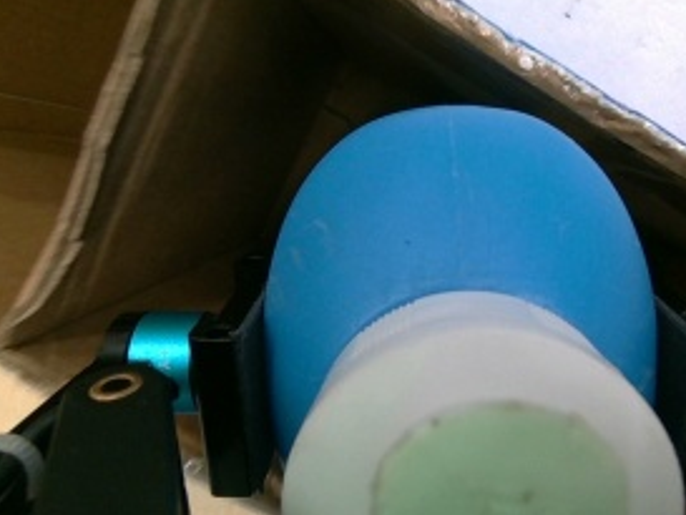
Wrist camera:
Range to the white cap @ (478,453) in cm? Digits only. 5.2
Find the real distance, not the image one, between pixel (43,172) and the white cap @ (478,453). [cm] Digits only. 19.9
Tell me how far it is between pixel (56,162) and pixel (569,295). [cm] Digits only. 20.3
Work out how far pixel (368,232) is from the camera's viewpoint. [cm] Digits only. 8.2
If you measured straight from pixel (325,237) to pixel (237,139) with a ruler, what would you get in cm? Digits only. 9.9
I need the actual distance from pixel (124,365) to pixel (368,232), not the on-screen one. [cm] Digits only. 3.9
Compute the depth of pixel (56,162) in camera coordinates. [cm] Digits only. 21.7
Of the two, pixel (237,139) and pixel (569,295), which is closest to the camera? pixel (569,295)
